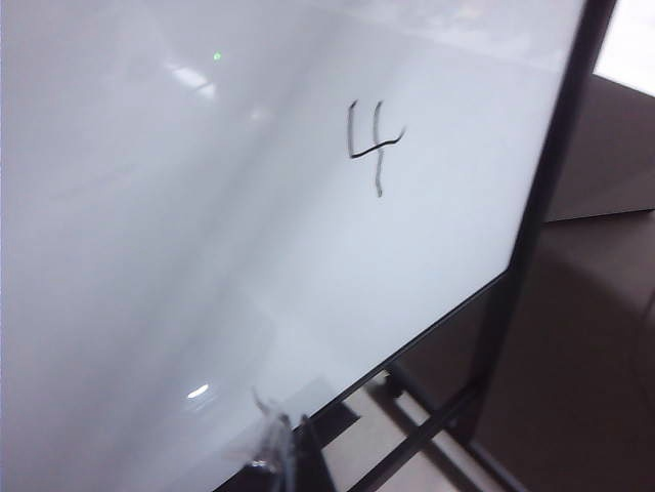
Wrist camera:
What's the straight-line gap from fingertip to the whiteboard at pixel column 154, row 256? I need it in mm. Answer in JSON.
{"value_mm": 219}

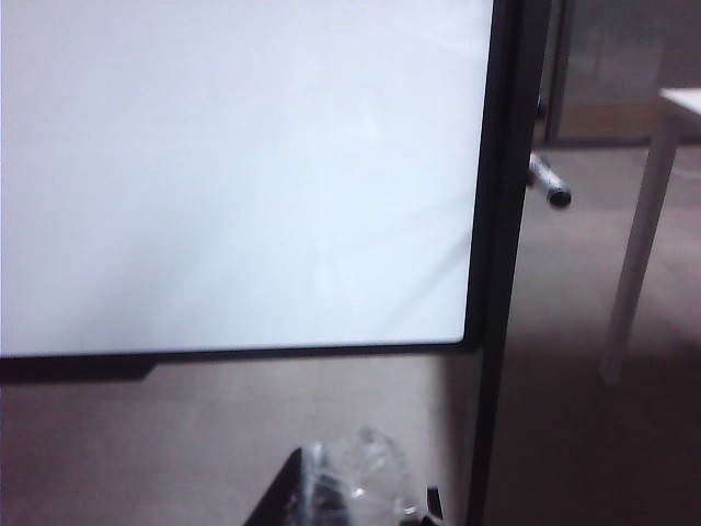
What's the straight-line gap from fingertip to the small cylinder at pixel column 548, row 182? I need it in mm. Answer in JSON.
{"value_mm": 375}

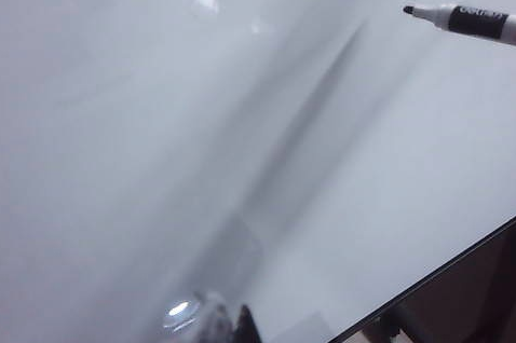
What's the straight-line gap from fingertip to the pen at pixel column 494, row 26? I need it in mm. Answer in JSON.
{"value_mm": 217}

